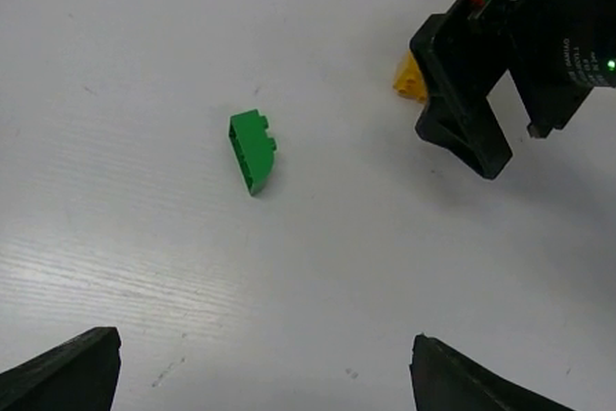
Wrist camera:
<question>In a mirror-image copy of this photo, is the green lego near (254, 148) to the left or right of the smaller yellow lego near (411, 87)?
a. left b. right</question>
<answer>b</answer>
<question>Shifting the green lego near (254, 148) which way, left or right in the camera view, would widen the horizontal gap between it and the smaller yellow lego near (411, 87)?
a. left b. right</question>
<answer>a</answer>
